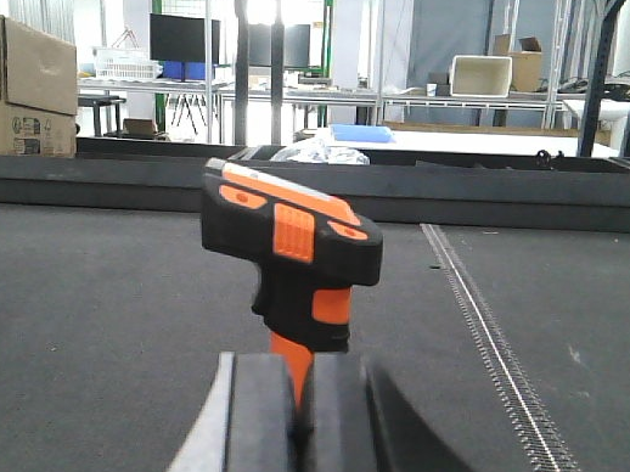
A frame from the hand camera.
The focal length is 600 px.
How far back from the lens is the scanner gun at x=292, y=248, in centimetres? 30.3
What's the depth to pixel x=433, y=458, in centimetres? 8.7
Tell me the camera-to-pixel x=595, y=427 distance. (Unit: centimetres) 43.3
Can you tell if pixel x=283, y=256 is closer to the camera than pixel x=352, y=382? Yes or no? No
